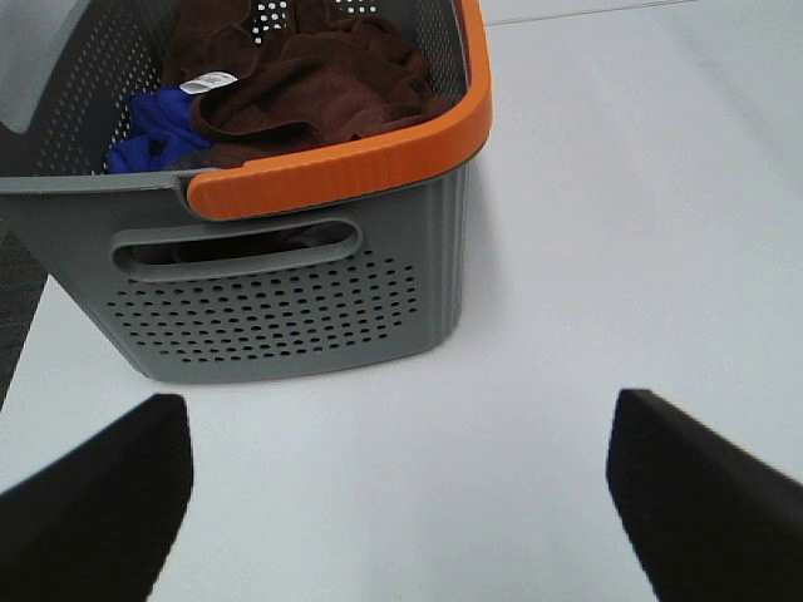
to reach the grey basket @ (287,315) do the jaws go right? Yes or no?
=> no
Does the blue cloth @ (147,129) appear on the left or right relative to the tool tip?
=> left
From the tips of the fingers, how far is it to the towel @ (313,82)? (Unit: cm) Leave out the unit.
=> 39.6
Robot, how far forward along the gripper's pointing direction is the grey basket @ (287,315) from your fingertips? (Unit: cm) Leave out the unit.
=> 22.5
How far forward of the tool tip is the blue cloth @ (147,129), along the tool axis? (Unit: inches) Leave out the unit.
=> 15.1
